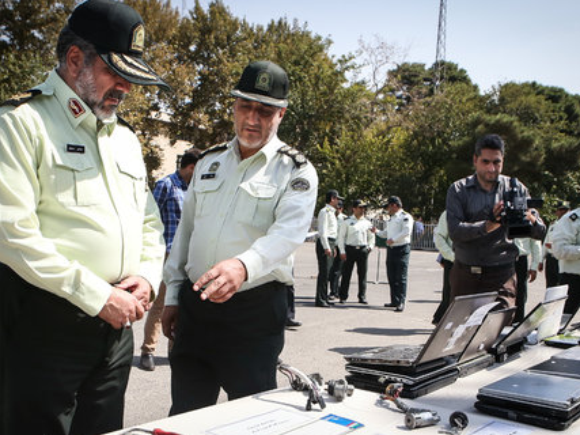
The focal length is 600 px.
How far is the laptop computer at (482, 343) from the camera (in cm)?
262.5
